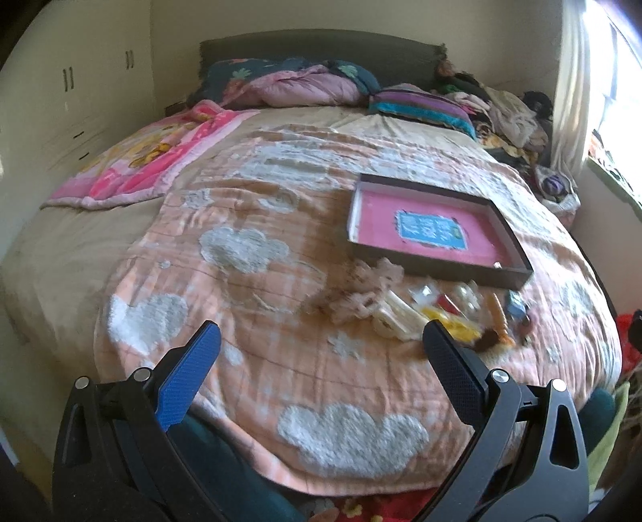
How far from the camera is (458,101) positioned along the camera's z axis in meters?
1.258

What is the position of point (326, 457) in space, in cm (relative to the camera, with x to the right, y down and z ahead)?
(0.5, 19.6, 18.0)

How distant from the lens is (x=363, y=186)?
1.577 ft

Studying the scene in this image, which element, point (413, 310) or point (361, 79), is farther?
point (361, 79)

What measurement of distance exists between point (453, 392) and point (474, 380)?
0.048ft

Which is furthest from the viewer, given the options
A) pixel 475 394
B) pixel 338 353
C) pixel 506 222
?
pixel 506 222

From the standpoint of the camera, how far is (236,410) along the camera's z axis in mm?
199

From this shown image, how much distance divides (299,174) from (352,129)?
494mm

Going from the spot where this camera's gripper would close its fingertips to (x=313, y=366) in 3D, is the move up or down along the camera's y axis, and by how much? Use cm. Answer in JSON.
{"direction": "down", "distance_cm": 7.8}

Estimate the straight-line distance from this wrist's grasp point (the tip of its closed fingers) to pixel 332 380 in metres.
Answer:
0.132

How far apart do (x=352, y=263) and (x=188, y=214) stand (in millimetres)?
312

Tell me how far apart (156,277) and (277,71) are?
4.176 ft

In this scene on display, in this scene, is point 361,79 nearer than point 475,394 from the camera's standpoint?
No

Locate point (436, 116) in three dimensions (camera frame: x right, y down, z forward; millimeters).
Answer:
(610, -735, 1052)

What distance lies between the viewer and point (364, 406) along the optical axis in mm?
209

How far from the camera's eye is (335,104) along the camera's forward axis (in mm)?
1217

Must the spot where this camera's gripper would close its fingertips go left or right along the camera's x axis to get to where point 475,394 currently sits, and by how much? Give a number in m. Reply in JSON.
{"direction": "right", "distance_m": 0.051}

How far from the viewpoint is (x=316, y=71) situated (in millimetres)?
1144

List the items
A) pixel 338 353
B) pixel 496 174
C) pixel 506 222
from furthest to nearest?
1. pixel 496 174
2. pixel 506 222
3. pixel 338 353

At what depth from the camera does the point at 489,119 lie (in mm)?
1252

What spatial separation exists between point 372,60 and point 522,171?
56.75 inches

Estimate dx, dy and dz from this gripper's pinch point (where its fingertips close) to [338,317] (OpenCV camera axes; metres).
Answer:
(0.017, 0.025, 0.105)

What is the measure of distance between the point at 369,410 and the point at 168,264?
325 mm

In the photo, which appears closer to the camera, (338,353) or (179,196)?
(338,353)

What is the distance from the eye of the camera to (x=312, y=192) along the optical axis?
0.468 meters

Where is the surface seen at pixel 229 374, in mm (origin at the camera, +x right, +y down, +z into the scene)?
(-95, 122, 223)

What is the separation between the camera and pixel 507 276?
28.7 cm
